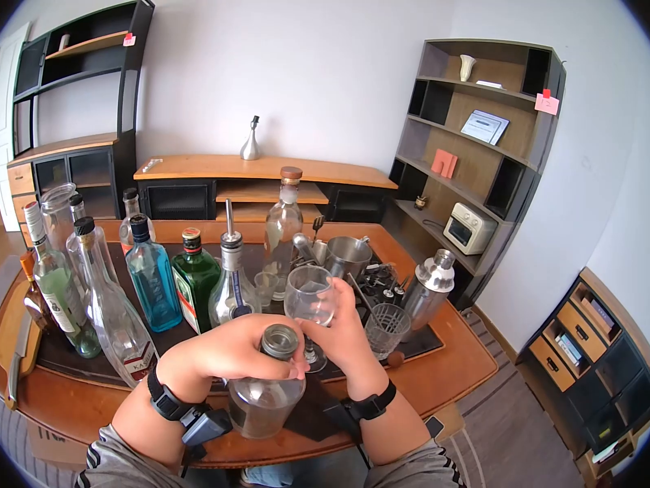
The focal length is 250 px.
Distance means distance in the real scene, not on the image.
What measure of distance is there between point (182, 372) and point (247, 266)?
1.632ft

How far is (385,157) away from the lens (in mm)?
1988

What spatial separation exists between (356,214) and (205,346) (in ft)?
5.751

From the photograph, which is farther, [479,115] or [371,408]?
[479,115]

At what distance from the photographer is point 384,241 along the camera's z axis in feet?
3.096

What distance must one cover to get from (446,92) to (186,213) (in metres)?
2.180

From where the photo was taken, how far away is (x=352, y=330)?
1.072ft

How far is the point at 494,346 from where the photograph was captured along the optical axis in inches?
58.22

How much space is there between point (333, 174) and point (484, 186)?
125.6 cm

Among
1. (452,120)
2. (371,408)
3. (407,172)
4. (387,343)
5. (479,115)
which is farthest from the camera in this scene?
(407,172)

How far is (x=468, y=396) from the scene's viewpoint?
1.120 meters

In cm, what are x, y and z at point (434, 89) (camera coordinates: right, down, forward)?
(90.8, -126.3, 162.0)

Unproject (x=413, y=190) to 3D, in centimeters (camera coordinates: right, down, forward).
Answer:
(80.5, -47.6, 212.7)

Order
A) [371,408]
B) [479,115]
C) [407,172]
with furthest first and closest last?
[407,172]
[479,115]
[371,408]

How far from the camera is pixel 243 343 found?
20.8 centimetres

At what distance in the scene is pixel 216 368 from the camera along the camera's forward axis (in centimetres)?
20.0

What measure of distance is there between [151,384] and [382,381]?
11.81 inches

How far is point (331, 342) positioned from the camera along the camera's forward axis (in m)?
0.315

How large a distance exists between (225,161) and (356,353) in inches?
63.02

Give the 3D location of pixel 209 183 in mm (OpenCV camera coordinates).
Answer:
(-688, -355, 1344)

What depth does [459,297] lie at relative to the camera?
162.0cm

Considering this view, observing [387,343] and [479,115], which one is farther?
[479,115]

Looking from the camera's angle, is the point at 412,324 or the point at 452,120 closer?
the point at 412,324
